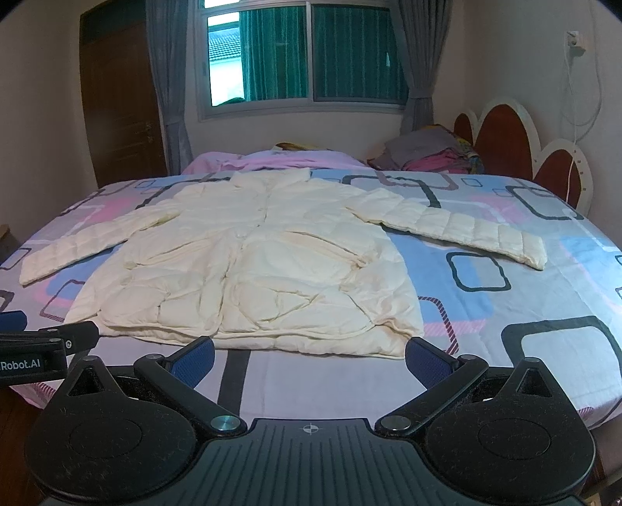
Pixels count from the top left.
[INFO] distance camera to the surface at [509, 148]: 1228 mm
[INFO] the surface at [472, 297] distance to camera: 372 mm
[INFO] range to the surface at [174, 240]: 479 mm
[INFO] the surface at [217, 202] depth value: 627 mm
